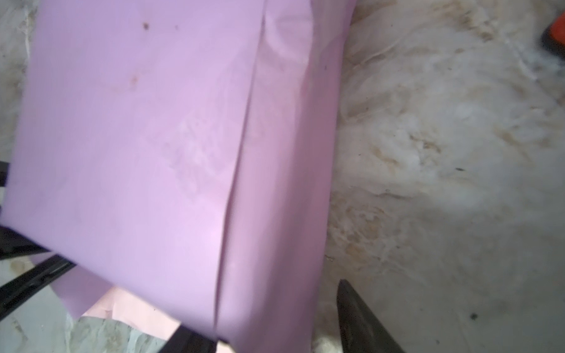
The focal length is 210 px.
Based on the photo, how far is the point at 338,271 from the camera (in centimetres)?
11.5

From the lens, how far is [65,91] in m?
0.074

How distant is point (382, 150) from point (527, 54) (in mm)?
76

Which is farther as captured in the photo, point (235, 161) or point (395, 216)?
point (395, 216)

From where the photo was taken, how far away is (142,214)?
61 mm

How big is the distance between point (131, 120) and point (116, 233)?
3.3 cm

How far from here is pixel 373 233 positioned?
11.2 cm

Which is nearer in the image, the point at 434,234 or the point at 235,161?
the point at 235,161

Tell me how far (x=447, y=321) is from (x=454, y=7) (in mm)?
151

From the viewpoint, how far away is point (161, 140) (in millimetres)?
60

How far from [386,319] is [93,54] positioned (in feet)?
0.531

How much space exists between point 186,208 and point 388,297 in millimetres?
106

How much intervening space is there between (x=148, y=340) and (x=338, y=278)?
0.478ft

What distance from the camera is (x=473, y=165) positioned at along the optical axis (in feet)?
0.336

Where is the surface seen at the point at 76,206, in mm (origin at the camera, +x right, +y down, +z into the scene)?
(-70, 9, 70)

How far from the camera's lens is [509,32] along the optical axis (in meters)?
0.104

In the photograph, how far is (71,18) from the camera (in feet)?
0.242

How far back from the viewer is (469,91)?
106 millimetres

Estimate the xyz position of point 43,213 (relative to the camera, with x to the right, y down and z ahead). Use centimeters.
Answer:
(-8.9, 1.3, 7.7)

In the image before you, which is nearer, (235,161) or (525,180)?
(235,161)

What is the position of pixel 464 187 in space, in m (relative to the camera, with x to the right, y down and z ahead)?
(0.088, 0.005, 0.102)
